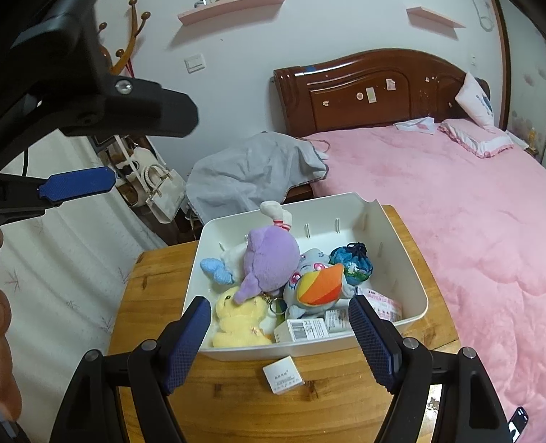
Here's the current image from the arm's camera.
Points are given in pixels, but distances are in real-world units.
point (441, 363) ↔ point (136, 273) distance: 61.2 cm
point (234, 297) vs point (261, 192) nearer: point (234, 297)
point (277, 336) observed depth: 25.7 cm
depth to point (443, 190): 59.5 cm
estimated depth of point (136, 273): 48.7 cm
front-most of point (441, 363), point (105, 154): point (441, 363)
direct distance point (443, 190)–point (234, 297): 74.8 cm
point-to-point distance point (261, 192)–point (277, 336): 61.6 cm
